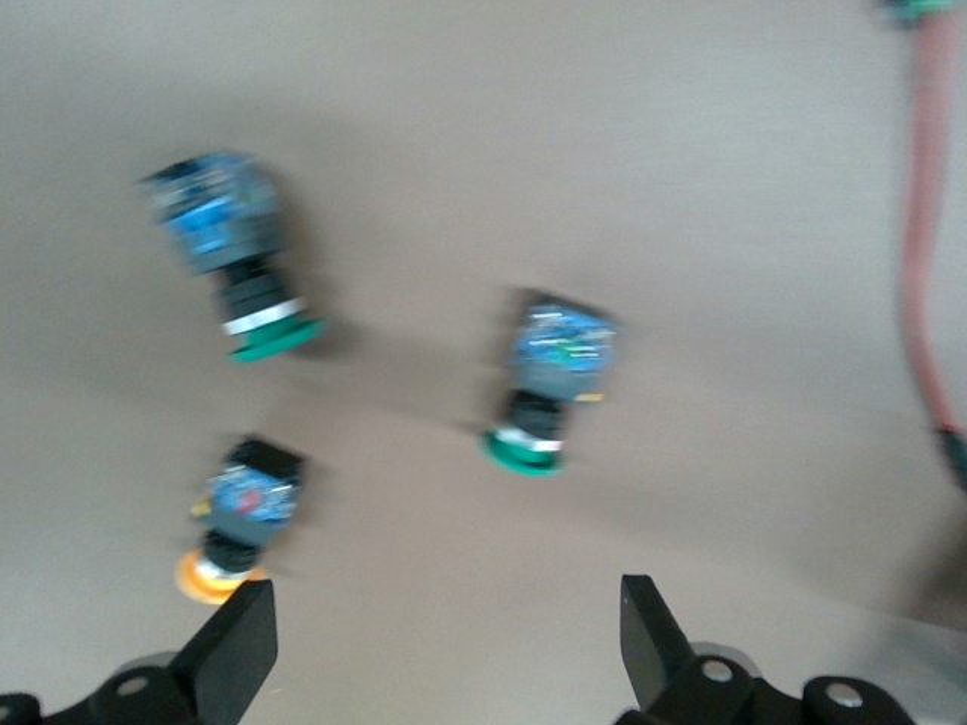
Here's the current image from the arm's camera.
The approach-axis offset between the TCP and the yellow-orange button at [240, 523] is 4.4in.
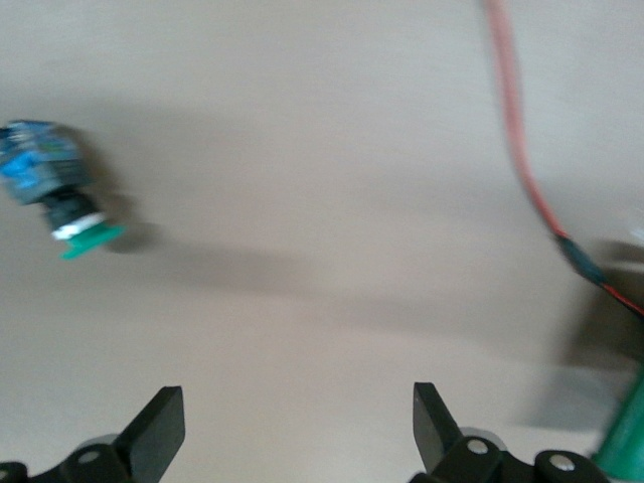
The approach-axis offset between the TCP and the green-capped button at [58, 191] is 2.9in.
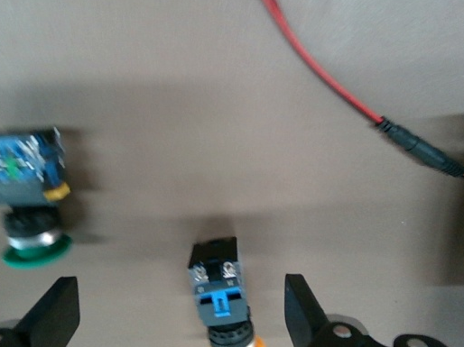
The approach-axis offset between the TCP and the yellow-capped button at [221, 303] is 1.5in.
